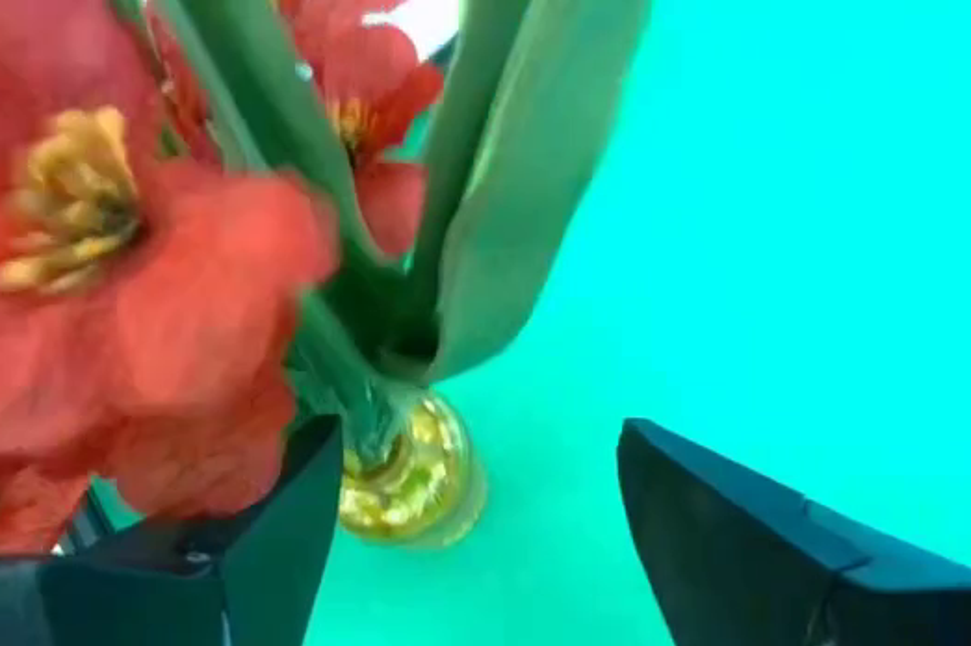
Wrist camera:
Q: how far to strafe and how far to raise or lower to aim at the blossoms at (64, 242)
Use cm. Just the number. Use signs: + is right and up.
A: (-4.8, 4.3)
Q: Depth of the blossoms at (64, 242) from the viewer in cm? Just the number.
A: 6.4
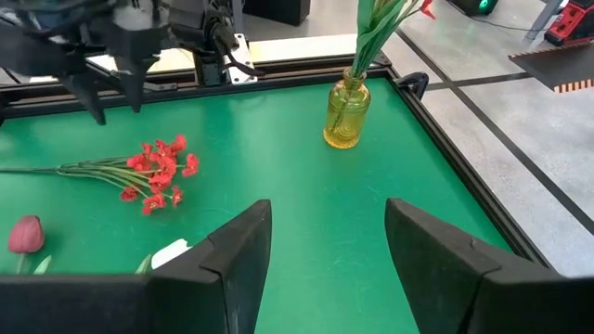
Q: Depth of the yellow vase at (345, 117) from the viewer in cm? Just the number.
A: 47.4
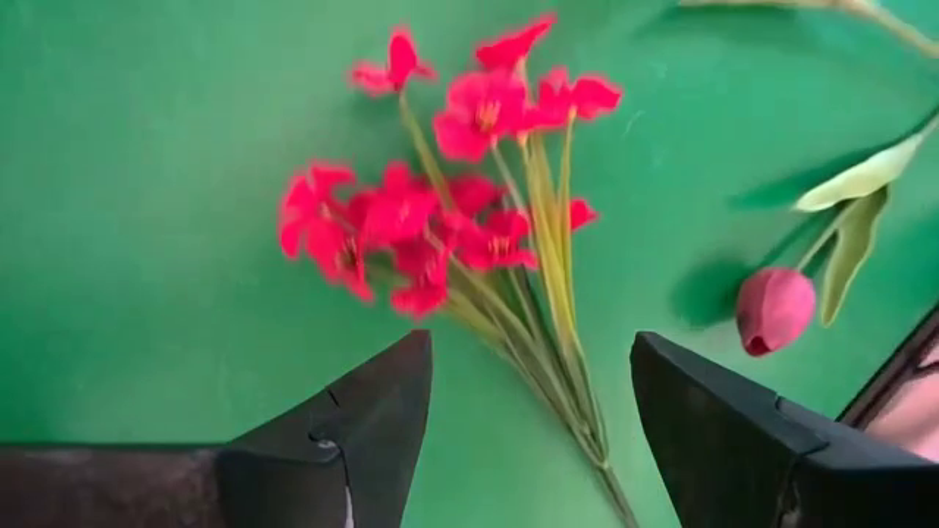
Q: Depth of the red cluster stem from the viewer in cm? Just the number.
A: 18.1
